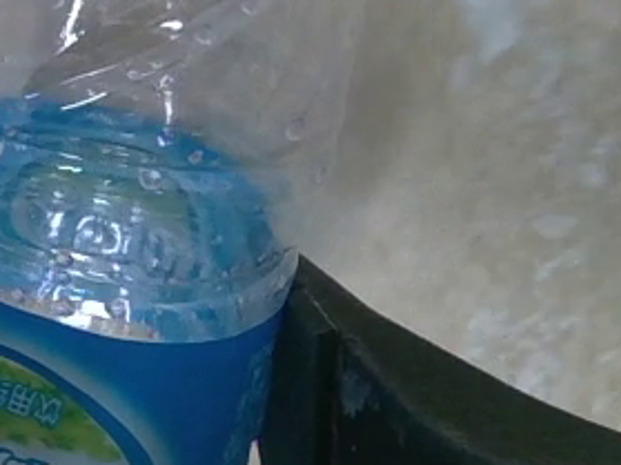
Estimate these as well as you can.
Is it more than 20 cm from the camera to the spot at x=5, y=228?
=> No
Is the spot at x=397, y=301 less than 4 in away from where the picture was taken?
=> No
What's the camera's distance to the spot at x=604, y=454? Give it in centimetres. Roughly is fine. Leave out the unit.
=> 8
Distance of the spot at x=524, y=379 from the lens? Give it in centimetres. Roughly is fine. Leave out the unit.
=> 18
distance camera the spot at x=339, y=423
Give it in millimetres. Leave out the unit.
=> 100
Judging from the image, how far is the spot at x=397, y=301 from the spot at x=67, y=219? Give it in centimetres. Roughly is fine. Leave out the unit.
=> 9
